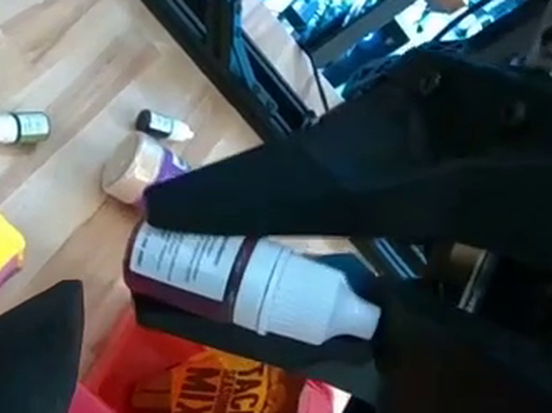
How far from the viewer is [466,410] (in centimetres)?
8.1

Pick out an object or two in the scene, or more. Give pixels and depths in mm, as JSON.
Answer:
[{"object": "small bottle", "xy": [230, 277], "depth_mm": 101}, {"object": "Taco Mix packet", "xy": [212, 392], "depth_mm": 293}]

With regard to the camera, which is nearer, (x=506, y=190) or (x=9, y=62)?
(x=506, y=190)

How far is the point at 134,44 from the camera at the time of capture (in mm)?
445

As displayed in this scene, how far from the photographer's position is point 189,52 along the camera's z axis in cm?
49.2

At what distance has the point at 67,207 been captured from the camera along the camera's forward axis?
0.335m

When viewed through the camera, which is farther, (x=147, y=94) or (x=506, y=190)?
(x=147, y=94)

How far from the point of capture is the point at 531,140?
10.9 centimetres

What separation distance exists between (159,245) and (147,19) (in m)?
0.419

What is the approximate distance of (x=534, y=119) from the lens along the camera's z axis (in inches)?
4.27

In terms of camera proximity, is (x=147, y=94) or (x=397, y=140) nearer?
(x=397, y=140)

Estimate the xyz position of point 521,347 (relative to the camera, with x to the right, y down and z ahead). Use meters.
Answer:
(0.033, 0.020, 0.081)

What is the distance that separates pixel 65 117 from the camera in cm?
36.1

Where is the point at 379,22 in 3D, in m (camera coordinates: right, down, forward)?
(0.288, -0.531, 1.633)

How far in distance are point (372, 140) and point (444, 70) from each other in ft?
0.074

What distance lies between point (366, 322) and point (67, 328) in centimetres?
5.6

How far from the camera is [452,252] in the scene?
0.469 ft
